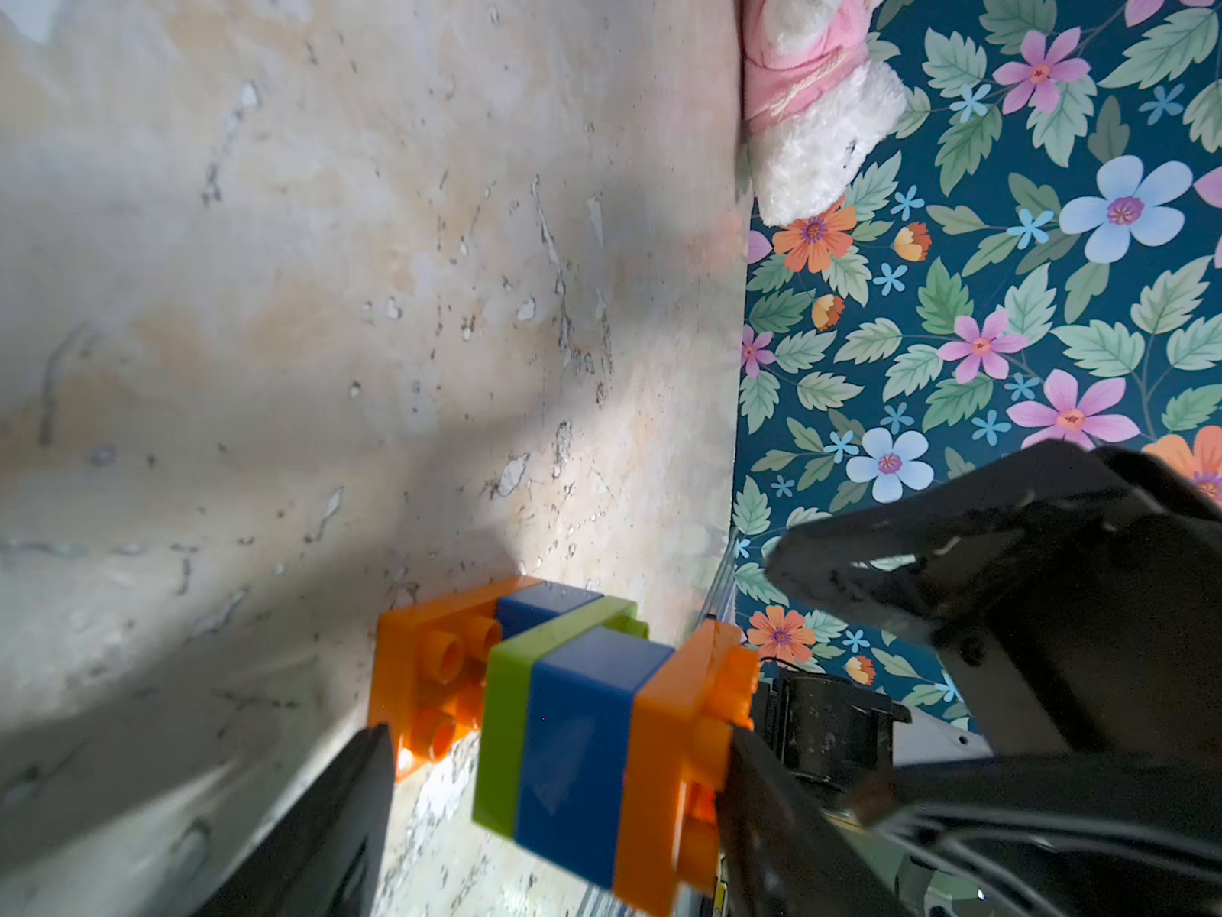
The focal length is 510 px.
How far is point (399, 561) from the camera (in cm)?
11.4
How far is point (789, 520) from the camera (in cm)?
72.4
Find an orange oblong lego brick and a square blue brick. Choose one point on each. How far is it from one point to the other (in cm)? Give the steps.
Orange oblong lego brick: at (693, 698), depth ~ 8.8 cm
Square blue brick: at (592, 676), depth ~ 8.9 cm
Gap in the image plane ~ 1.8 cm
Depth gap = 8.9 - 8.8 = 0.1 cm
Straight-line distance = sqrt(gap in the image plane**2 + depth gap**2) = sqrt(1.8**2 + 0.1**2) = 1.8 cm
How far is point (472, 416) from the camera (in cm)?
13.4
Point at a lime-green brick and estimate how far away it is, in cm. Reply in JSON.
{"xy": [515, 654], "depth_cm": 9.4}
